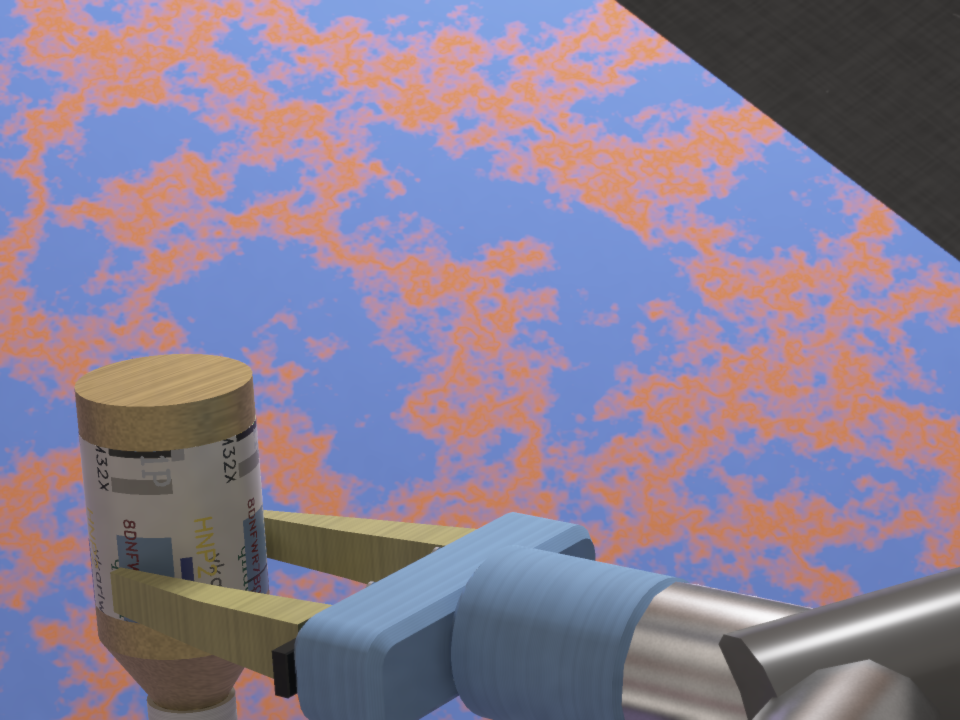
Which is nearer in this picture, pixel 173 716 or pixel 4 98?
pixel 173 716

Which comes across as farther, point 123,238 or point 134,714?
point 123,238

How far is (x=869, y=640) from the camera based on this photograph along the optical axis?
0.76 m

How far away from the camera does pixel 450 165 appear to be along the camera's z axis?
4.221 feet

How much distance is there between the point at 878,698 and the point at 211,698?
0.28 meters

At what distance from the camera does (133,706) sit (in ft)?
3.62

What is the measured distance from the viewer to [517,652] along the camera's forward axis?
825 mm

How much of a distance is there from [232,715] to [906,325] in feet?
1.37

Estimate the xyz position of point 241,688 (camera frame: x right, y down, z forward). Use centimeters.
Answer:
(-9.4, 13.0, 110.9)

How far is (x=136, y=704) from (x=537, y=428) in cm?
21.2

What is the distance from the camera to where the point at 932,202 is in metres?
2.23

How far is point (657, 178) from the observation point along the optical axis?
1.28m

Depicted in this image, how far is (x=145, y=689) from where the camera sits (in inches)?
36.93

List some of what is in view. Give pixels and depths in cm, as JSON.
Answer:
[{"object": "bottle", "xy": [172, 509], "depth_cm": 90.1}]

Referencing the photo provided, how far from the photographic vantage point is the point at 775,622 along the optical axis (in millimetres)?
782

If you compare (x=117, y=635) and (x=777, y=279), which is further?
(x=777, y=279)

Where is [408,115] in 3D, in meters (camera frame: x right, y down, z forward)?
(-0.033, -0.114, 1.306)

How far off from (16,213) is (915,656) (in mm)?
616
